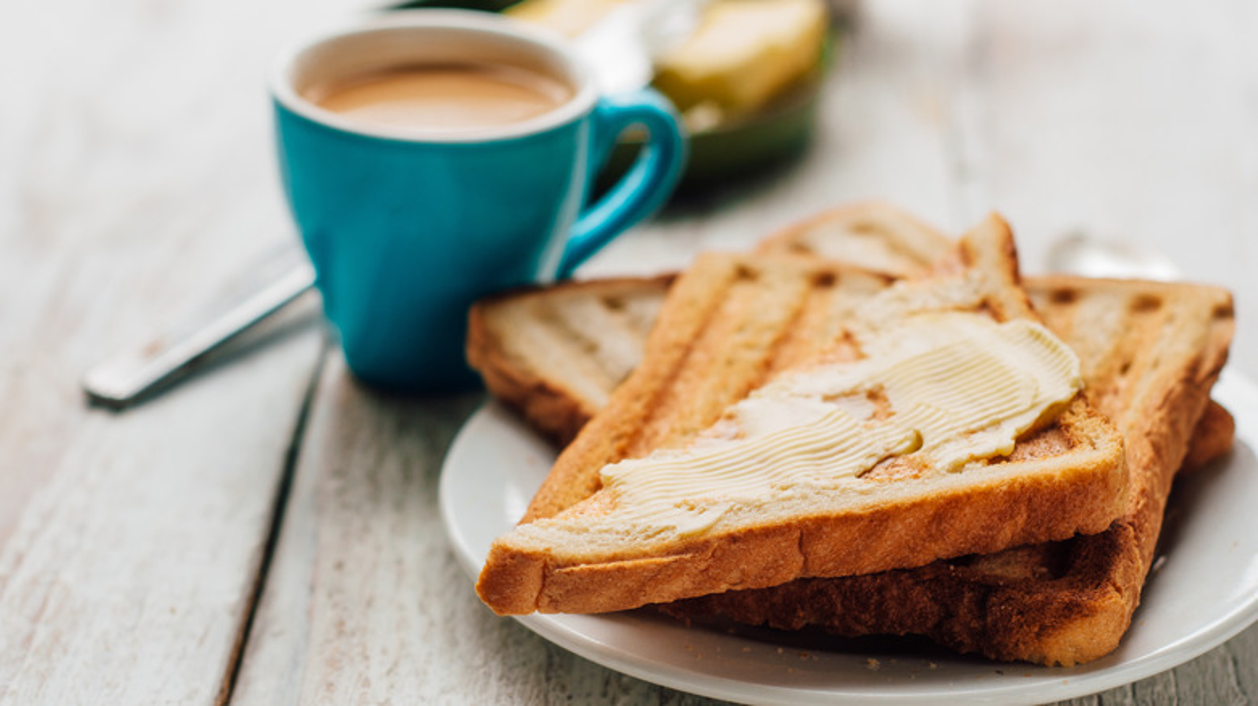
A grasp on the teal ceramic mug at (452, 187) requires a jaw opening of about 8.6 centimetres.
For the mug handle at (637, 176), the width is 2.2 centimetres.
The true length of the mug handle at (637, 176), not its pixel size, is 5.1 centimetres.
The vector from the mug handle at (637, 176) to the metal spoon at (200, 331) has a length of 11.6 centimetres.
